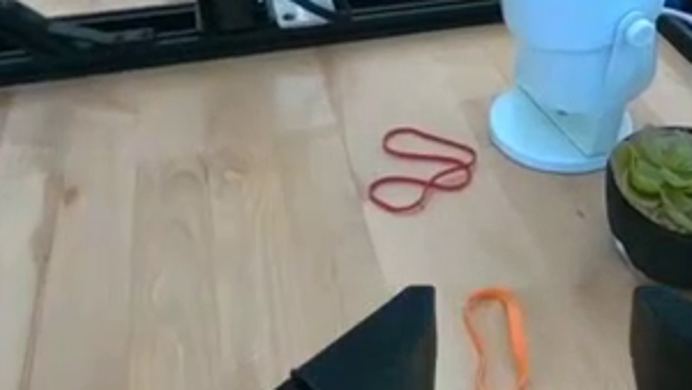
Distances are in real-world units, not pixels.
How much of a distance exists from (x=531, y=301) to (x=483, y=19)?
0.328 meters

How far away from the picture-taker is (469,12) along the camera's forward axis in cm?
64.9

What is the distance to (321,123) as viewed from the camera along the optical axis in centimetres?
55.6

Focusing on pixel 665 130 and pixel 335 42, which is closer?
pixel 665 130

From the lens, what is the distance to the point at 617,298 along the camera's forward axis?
0.403 meters

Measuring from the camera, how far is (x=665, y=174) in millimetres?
366

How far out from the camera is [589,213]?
0.458m

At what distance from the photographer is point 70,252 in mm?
471

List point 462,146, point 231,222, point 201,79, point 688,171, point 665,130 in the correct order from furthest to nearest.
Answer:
point 201,79 > point 462,146 > point 231,222 > point 665,130 > point 688,171

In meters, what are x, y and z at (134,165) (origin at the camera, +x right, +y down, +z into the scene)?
(-0.140, -0.021, 0.533)

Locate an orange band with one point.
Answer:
(499, 347)

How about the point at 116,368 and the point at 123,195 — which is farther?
the point at 123,195

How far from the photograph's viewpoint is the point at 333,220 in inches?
18.68

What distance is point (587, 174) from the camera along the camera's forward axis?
19.21 inches

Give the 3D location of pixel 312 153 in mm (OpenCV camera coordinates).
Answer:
(-21, -29, 529)

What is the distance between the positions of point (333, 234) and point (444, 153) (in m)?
0.107

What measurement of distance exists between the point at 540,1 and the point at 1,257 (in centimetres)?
35.1

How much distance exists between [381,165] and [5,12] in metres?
0.312
